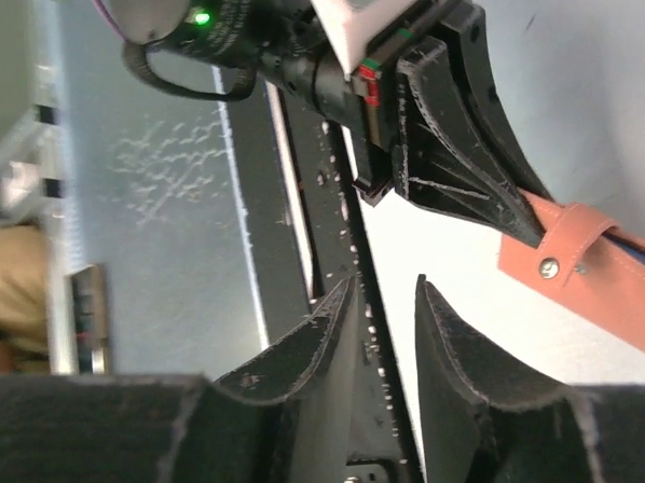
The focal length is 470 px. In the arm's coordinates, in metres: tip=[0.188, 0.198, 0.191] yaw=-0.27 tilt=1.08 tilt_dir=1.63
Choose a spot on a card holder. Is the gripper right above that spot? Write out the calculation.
Card holder: pixel (622, 280)
Going straight down, the gripper lands at: (532, 285)
Offset right in the picture ≈ 0.060 m
Offset up in the picture ≈ 0.003 m
Picture right, in the arm's axes = (cos(yaw), sin(yaw)) = (cos(-0.27), sin(-0.27)) = (0.964, -0.267)
Picture up, in the arm's axes = (-sin(yaw), cos(yaw)) = (0.267, 0.964)
Move = offset right × picture right + offset up × picture up = 0.060 × (0.964, -0.267) + 0.003 × (0.267, 0.964) = (0.059, -0.013) m
Goal = tip + move = (0.188, 0.198) + (0.059, -0.013) = (0.247, 0.185) m
Length of the move = √(0.059² + (-0.013)²) = 0.060 m
Lined up (within 0.02 m)? 0.060 ≥ 0.02, so no
